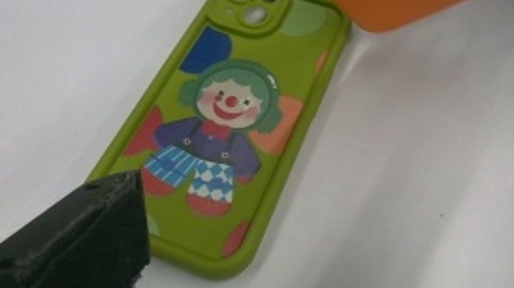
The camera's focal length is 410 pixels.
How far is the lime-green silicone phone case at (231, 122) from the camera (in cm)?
18.6
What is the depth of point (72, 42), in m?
0.213
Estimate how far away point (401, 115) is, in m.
0.200
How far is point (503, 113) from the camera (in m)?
0.203
